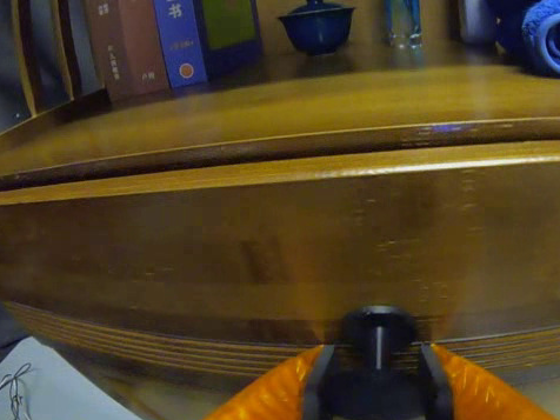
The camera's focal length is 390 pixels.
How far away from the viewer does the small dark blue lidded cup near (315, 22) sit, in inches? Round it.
Around 12 inches.

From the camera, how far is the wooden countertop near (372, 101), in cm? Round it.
Around 14 centimetres.

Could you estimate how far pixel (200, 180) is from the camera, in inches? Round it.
Around 4 inches.

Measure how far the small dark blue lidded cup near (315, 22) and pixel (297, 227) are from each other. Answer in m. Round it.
Around 0.28 metres.

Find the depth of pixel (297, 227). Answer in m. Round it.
Around 0.11 metres.

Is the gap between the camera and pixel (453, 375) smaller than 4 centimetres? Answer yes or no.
No.

